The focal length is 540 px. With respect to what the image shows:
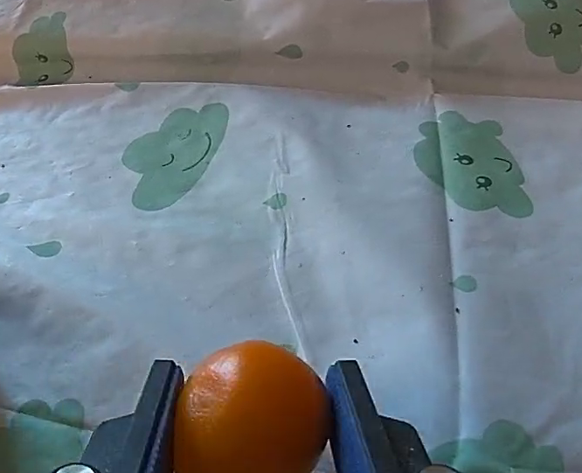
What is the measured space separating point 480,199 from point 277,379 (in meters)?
0.121

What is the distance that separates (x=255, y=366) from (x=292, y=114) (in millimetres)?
153

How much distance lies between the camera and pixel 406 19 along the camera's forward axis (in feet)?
0.806

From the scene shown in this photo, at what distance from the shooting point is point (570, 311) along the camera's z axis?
0.503 feet

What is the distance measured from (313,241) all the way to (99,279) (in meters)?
0.076

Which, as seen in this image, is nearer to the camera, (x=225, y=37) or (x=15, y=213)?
(x=15, y=213)

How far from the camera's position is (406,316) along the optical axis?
6.19 inches

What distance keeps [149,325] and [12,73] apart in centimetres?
22.0

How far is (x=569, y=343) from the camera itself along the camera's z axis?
0.145m

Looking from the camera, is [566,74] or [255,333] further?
[566,74]

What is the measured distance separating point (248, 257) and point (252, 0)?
15.4cm

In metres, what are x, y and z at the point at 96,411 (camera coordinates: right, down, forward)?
(-0.055, 0.051, 0.142)

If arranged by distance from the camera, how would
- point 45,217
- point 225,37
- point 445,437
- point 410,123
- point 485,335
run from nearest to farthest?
point 445,437, point 485,335, point 45,217, point 410,123, point 225,37

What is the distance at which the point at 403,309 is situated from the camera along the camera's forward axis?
159 mm

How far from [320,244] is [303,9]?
13.7cm

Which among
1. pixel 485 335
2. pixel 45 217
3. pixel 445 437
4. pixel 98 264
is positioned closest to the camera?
pixel 445 437

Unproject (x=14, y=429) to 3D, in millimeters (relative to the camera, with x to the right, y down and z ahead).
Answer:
(-82, 58, 138)

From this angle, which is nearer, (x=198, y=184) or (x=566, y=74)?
(x=198, y=184)

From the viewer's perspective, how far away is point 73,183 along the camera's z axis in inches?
8.64

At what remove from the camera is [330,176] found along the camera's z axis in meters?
0.205

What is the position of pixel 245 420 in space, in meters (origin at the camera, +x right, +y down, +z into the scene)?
(-0.008, 0.036, 0.100)

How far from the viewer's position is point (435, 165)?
20.7 cm

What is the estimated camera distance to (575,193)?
192 millimetres
